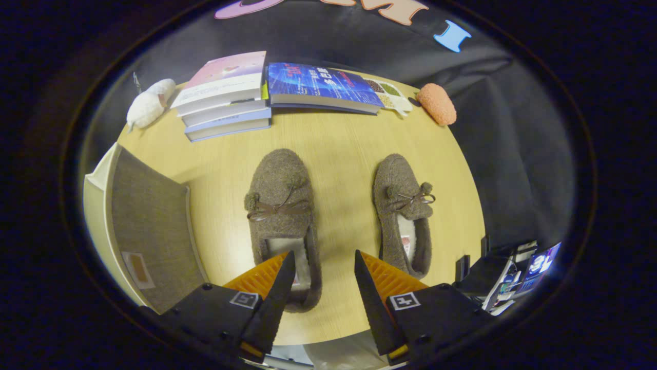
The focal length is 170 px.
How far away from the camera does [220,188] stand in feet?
0.712

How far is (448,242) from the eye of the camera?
1.030 ft

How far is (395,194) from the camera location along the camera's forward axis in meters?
0.227

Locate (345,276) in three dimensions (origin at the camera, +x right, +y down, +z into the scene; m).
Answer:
(0.020, 0.147, 0.225)

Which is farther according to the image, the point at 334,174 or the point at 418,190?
the point at 334,174

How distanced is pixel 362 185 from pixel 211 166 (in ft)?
0.862

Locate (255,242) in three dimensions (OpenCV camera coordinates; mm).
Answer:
(-83, 63, 160)

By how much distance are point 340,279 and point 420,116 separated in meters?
0.590

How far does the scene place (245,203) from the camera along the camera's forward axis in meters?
0.172

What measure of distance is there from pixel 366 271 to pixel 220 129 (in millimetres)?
321

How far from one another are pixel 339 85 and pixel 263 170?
0.939 ft

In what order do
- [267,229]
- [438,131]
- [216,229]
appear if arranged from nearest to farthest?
1. [267,229]
2. [216,229]
3. [438,131]

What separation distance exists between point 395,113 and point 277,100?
1.124 ft

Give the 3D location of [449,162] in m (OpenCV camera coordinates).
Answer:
(0.366, -0.104, 0.430)

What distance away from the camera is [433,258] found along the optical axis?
285mm

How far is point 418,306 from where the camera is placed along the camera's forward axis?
0.175ft

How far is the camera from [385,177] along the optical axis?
25.9 centimetres

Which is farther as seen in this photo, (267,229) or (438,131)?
(438,131)

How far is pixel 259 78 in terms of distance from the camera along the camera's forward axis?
0.202 m

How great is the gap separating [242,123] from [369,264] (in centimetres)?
30.3

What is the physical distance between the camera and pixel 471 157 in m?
0.773

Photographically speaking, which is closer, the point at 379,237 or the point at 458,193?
the point at 379,237

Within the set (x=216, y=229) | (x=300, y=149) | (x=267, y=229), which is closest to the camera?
(x=267, y=229)
